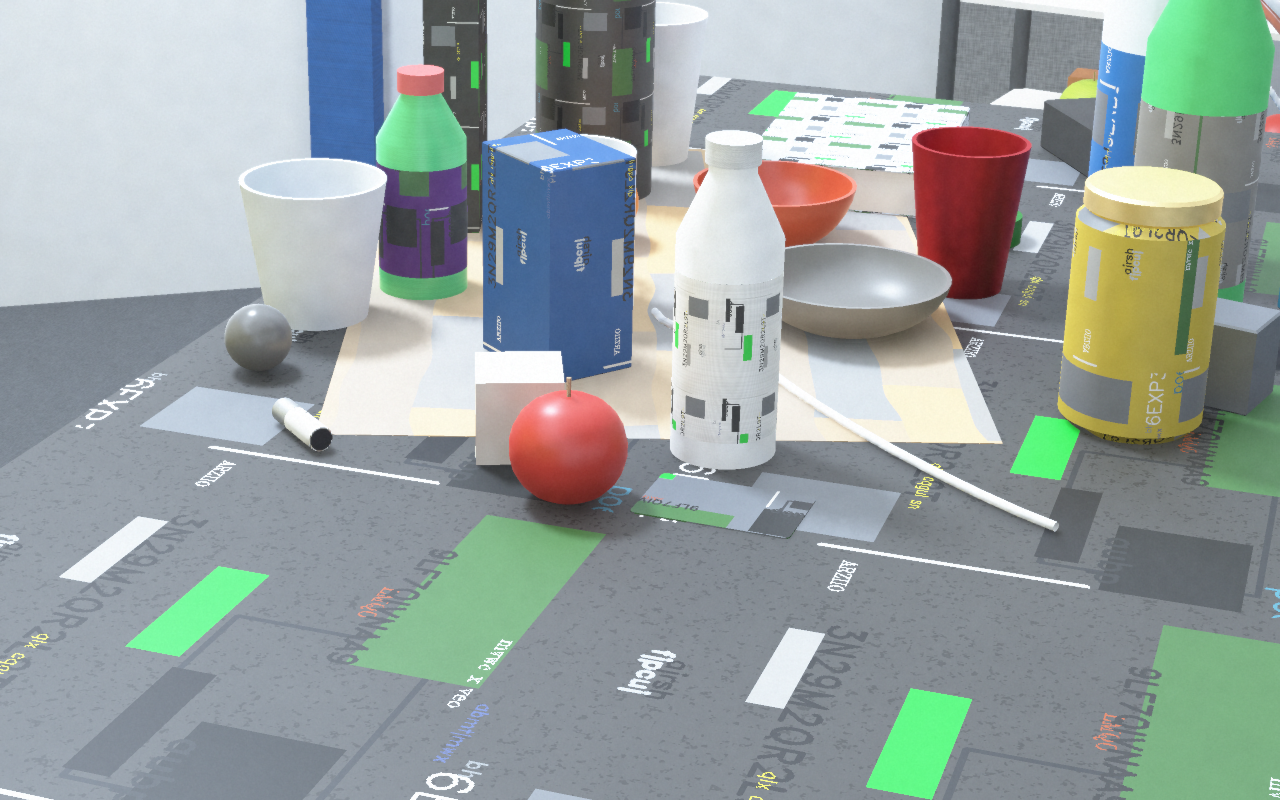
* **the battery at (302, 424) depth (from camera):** 4.1 feet.
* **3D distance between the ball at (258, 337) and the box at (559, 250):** 0.6 feet.
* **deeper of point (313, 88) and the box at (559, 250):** Point (313, 88).
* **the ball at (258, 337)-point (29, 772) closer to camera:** Point (29, 772).
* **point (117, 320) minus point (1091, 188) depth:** 8.8 feet.
